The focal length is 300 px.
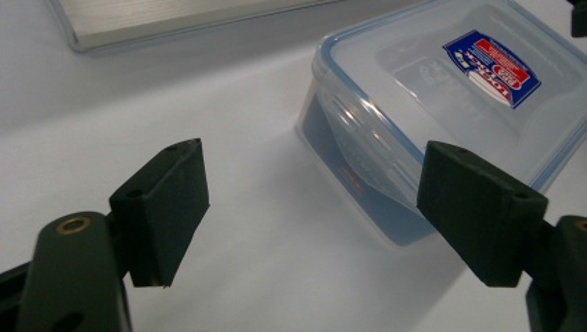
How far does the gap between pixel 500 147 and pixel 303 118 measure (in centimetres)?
11.1

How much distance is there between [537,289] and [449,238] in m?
0.026

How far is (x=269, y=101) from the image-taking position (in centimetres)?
21.2

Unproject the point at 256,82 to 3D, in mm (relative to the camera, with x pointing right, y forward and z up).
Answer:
(-27, 218, 61)

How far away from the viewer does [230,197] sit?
0.169 meters

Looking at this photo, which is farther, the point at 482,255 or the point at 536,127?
the point at 536,127

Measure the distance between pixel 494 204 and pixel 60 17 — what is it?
0.849 feet

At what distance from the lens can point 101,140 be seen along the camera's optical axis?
0.166 meters

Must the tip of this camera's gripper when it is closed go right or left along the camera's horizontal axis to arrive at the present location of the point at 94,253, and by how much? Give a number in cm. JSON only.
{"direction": "left", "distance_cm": 4.5}

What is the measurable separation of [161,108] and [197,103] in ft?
0.073

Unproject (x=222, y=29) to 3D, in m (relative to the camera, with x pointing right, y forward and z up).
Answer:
(-0.057, 0.237, 0.108)

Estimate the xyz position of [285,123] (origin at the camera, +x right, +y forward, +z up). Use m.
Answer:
(-0.005, 0.206, 0.029)

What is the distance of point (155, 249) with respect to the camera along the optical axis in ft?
0.242

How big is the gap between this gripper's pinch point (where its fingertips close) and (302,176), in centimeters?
8.1

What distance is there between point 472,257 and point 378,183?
0.068 meters

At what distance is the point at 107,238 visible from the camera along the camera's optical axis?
0.064 metres

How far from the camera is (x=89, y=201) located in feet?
0.488

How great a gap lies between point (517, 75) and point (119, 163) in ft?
0.755

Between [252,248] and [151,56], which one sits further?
[151,56]

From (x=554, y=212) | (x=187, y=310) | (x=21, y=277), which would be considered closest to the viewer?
(x=21, y=277)

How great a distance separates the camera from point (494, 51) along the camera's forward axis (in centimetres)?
17.9

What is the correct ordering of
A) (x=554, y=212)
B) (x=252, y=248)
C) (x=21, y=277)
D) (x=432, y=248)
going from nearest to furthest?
(x=21, y=277), (x=252, y=248), (x=432, y=248), (x=554, y=212)

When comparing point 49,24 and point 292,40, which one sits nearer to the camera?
point 49,24

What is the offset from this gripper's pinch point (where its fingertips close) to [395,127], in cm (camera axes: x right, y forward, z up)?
(4.0, 2.4, 1.2)

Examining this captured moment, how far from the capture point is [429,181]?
10.0cm

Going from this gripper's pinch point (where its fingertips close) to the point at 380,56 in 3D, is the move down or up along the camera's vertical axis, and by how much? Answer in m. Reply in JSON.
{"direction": "up", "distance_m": 0.051}

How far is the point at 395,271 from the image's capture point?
171 millimetres
